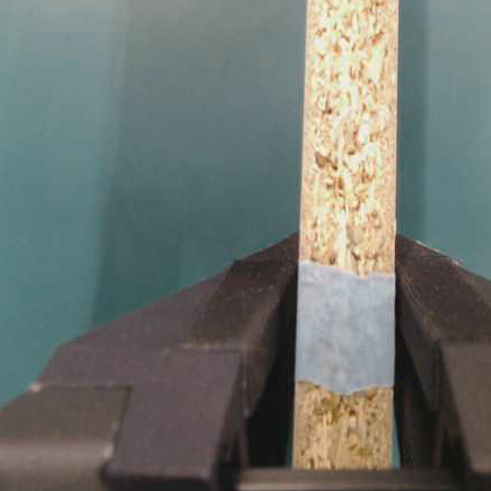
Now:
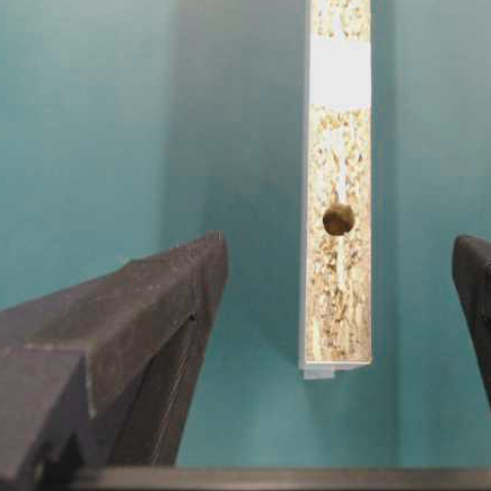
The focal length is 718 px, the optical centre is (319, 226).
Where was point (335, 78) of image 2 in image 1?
[338, 336]
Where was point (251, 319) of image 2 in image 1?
out of view
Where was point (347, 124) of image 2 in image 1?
[354, 415]
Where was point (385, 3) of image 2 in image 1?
[412, 118]
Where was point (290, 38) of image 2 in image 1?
[278, 172]
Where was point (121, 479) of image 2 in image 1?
on the gripper
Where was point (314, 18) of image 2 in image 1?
[306, 232]
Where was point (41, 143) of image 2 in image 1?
out of view
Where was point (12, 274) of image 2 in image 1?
out of view
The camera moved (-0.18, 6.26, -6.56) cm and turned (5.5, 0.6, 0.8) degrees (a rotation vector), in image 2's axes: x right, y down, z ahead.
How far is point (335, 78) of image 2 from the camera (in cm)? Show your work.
Same point in image 1: (338, 336)
Lens distortion: small
Corrected for the turn = (338, 336) rotated by (-5.5, -0.6, -0.8) degrees = (333, 408)
Disparity in y = 408 - 78 = 330 px
Pixels from centre = 408 - 226 = 182 px
Depth = (focal length × move down - pixels from centre × move ahead) / disparity = (718 × 6.26 - 182 × (-6.56)) / 330 = (4494.68 - (-1193.92)) / 330 = 5688.6 / 330 = 17.2 cm
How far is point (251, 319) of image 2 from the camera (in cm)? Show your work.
Same point in image 1: out of view, so can't triangulate
Depth by eye ≈ 20.6 cm
